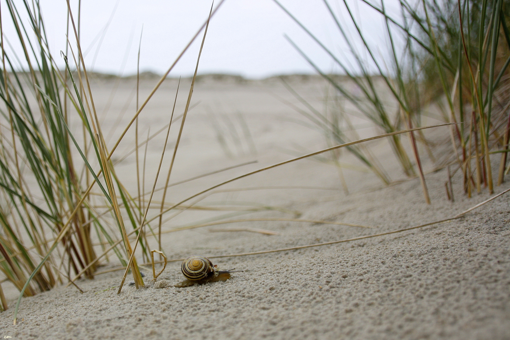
camera range to the striped snail shell at <197, 267> (cm) = 26
depth reading for the surface at <203, 280> (cm) = 27
